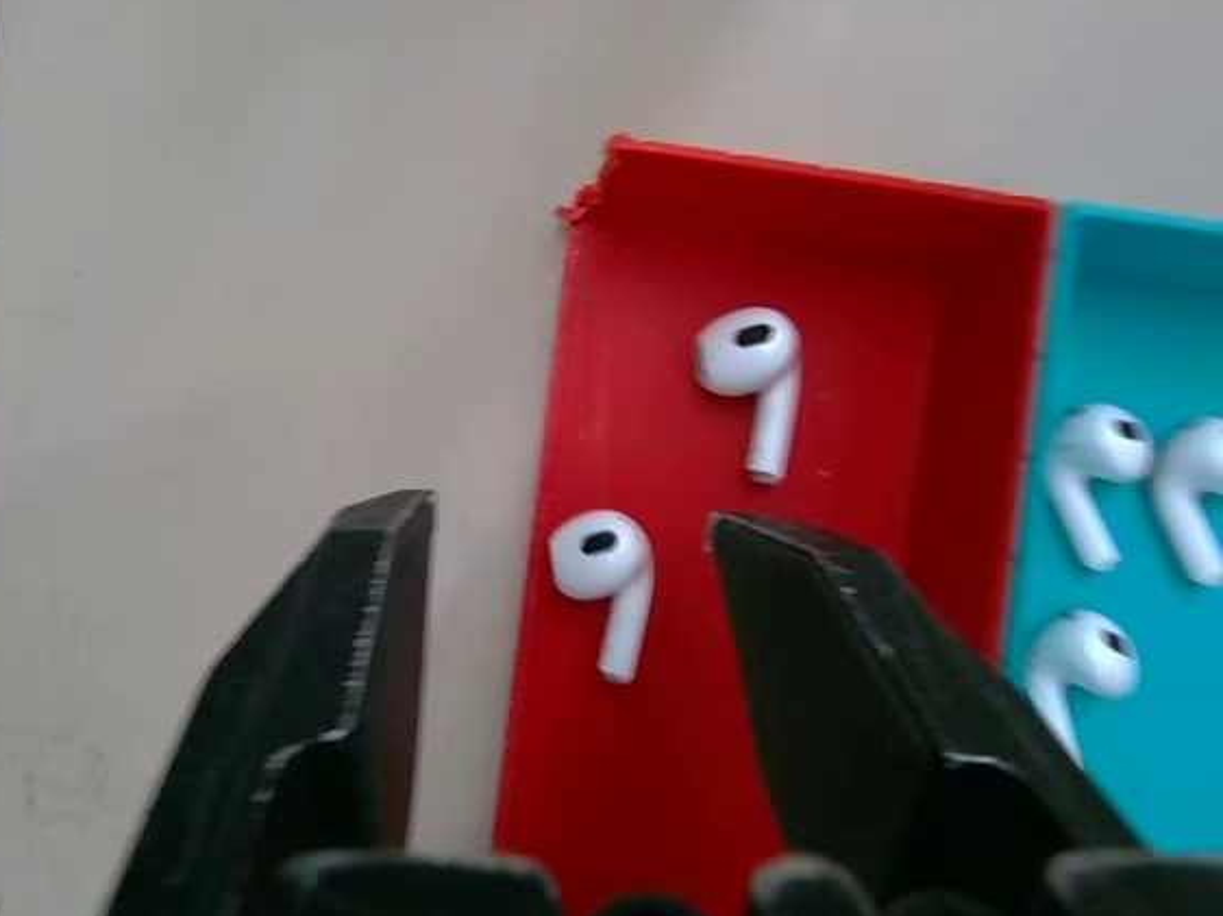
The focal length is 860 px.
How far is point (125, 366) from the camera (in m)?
0.15
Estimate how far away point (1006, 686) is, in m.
0.07
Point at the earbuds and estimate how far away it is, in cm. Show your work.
Pixel: (606, 575)
Endpoints: (594, 513), (618, 681)
Span in pixels = sqrt((618 - 594)**2 + (681 - 513)**2) = 170 px
Physical span ~ 2.8 cm
Depth = focal length * physical span / span in pixels = 860 * 2.8 / 170 = 14.2 cm
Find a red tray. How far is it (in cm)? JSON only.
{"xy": [582, 347], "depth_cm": 14.8}
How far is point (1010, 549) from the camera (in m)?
0.12
